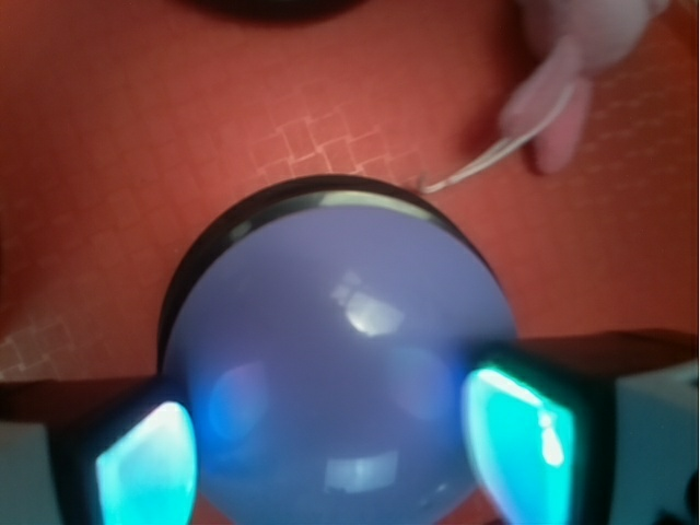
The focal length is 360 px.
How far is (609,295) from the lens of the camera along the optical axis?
10.6 cm

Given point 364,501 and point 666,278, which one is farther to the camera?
point 666,278

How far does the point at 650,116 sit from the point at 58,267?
181 millimetres

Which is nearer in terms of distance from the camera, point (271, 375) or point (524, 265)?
point (271, 375)

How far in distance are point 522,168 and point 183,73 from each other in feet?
0.31

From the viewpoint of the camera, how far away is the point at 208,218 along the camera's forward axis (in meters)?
0.09

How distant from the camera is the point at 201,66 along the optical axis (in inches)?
3.61

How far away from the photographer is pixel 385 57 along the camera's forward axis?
0.312ft

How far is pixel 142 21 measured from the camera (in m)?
0.09

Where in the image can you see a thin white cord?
[477,167]

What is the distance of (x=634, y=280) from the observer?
106 millimetres

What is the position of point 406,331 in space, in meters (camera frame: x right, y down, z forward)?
(0.013, 0.012, 0.065)

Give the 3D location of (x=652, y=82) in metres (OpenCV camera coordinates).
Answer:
(0.104, -0.060, 0.104)

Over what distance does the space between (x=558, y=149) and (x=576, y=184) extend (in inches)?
0.72

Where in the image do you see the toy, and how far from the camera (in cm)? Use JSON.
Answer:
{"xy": [569, 66], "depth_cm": 7.8}

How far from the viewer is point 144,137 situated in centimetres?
9.2

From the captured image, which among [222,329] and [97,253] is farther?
[97,253]

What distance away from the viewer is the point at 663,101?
0.10 metres

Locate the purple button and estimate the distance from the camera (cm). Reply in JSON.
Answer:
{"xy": [339, 383], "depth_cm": 6.4}

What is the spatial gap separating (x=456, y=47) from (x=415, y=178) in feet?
0.13
